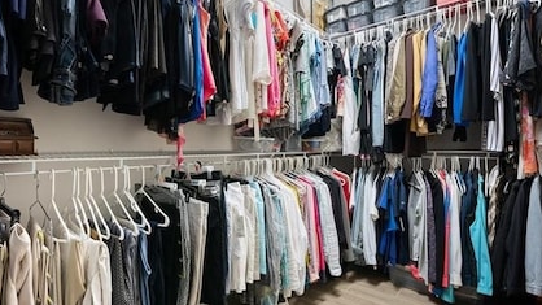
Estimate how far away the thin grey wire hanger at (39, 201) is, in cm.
130.5
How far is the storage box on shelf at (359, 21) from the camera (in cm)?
271.7
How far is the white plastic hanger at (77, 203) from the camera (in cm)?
115.0
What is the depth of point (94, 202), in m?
1.187
